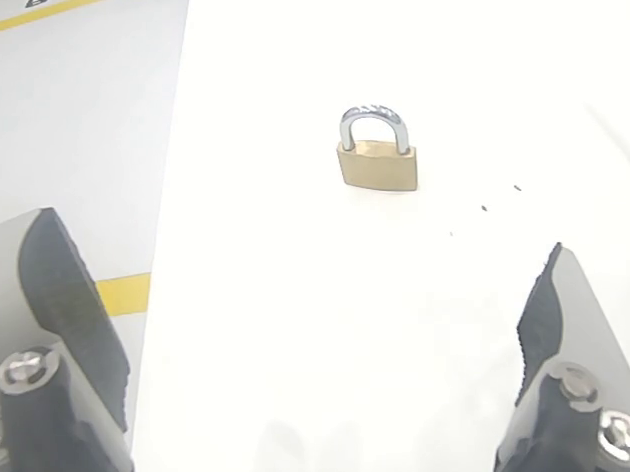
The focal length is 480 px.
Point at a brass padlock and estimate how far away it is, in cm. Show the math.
Position in the image: (371, 163)
Opposite edges: (338, 148), (413, 148)
Apparent size = 413 - 338 = 75 px
Real size: about 4.2 cm
Depth = focal length * real size / apparent size = 480 * 4.2 / 75 = 26.9 cm
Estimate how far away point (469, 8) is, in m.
0.357
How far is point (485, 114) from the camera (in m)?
0.301
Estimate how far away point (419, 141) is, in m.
0.301
